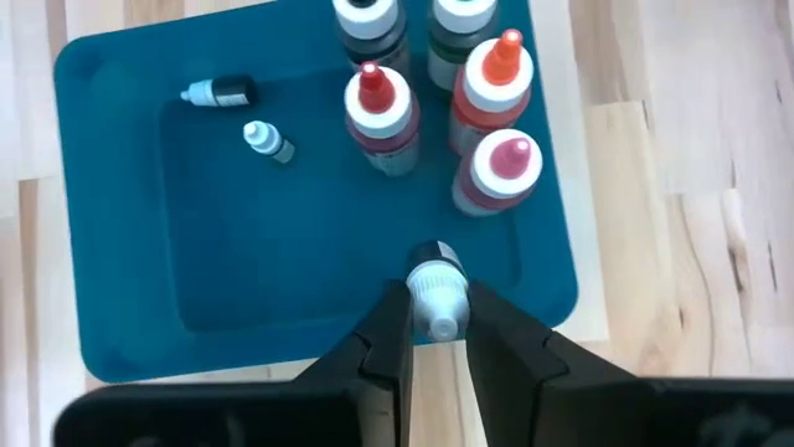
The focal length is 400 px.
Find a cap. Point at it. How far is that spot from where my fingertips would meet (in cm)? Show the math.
Where the fingertips would meet: at (436, 294), depth ≈ 10.9 cm
Cap: at (376, 88), depth ≈ 15.6 cm
Forward = object depth - fingertip depth = 15.6 - 10.9 = 4.7 cm
Right of the fingertips ≈ -1.9 cm
Down from the fingertips ≈ -7.1 cm
Distance = √(forward² + right² + down²) = √(4.7² + (-1.9)² + (-7.1)²) = 8.7 cm
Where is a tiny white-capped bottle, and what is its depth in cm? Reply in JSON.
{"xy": [266, 140], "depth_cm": 23.0}
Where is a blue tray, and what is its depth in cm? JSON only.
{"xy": [238, 248], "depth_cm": 27.3}
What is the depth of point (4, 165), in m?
0.291
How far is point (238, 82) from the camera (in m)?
0.259
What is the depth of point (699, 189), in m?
0.250
